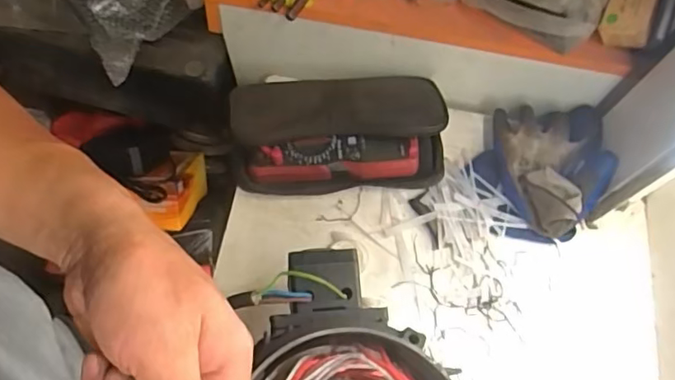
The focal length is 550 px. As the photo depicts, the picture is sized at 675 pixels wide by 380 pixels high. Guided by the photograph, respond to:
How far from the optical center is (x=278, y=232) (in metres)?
0.604

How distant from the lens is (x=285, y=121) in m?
0.579

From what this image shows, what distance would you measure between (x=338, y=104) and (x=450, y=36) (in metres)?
0.143

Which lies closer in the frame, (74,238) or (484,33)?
(74,238)

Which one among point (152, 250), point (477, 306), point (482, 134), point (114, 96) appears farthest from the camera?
point (114, 96)

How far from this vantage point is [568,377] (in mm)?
569

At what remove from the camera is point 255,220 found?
23.82 inches

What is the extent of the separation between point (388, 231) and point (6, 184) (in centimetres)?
40.9

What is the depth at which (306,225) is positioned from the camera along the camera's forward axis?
23.92 inches

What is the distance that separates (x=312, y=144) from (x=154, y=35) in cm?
25.8

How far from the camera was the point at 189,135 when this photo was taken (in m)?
0.918

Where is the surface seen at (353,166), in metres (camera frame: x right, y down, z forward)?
(0.017, -0.025, 0.591)

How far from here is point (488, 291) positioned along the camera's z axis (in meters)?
0.587

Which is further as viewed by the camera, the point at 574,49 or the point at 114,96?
the point at 114,96

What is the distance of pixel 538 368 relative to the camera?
0.567m

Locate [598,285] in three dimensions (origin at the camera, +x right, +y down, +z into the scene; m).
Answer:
(0.285, 0.104, 0.612)

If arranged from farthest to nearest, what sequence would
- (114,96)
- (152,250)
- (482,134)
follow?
(114,96) → (482,134) → (152,250)

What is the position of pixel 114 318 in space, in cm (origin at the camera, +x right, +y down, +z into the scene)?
(-9.2, 5.3, 22.4)

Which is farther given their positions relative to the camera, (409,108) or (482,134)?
(482,134)

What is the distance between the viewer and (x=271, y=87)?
628mm

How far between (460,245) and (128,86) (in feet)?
1.569

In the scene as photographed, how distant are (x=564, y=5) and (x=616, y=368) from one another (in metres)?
0.371

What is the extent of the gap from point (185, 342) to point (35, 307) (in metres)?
0.215
